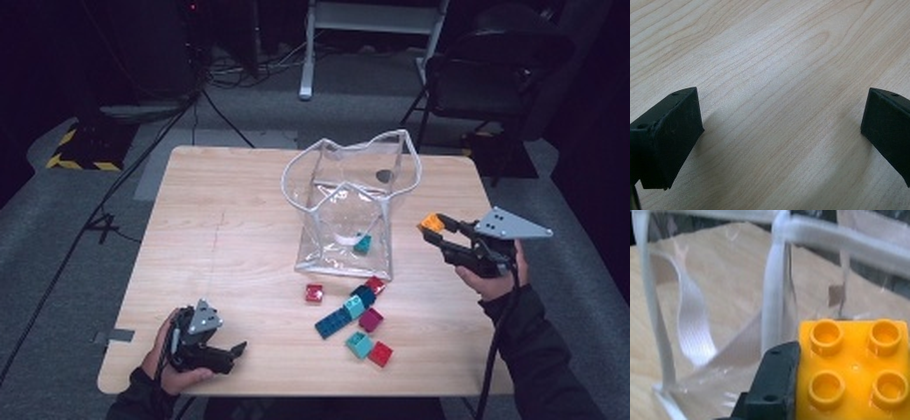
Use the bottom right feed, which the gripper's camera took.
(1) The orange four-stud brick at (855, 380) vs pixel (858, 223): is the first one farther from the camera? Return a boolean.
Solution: False
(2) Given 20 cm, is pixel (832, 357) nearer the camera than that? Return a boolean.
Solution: True
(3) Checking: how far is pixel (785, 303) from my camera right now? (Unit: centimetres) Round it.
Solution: 17 cm
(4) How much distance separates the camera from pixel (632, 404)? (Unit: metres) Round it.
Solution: 0.34 m
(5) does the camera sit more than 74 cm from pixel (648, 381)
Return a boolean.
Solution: False
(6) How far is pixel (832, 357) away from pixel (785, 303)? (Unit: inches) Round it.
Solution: 3 in
